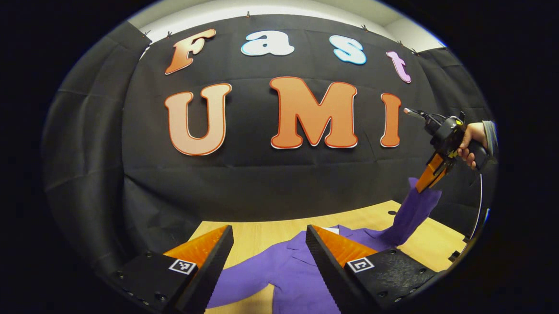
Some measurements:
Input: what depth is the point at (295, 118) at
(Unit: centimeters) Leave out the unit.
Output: 58.3
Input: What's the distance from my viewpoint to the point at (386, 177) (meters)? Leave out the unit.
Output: 0.707
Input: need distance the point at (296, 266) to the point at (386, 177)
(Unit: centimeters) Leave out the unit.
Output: 69.9
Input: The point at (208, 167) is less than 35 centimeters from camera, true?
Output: nope
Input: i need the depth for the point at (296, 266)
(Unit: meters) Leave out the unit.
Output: 0.368
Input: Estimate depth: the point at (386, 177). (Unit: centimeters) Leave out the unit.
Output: 70.7
